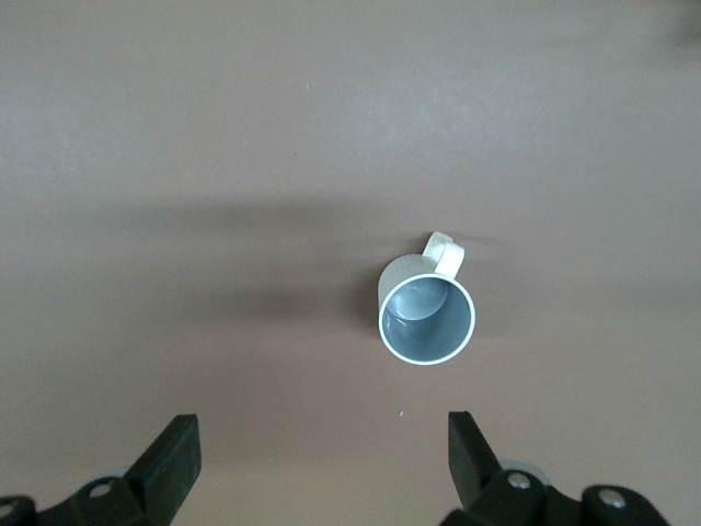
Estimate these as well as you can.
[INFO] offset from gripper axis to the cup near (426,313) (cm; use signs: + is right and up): 9.1, -2.6
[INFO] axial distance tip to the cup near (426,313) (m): 0.286
